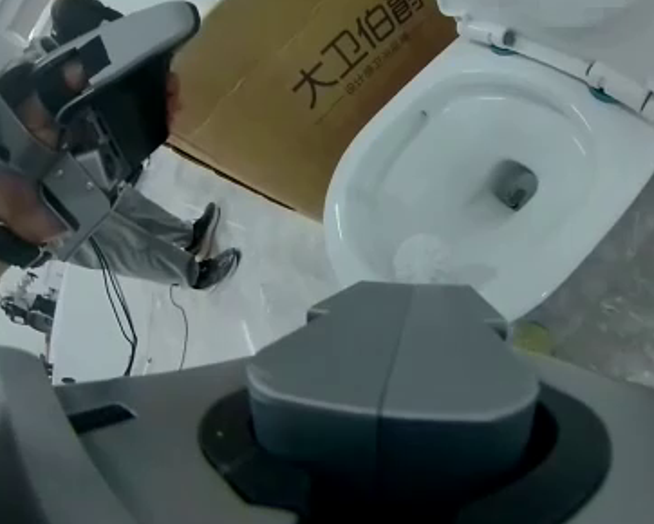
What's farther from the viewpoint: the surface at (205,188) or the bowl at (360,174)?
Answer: The farther one is the surface at (205,188).
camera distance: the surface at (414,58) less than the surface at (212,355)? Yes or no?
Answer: yes
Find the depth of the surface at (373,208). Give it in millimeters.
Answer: 419 mm, roughly.
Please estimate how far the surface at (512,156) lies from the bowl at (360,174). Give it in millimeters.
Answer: Approximately 276 mm.
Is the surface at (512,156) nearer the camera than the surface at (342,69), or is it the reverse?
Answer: The surface at (512,156) is closer.
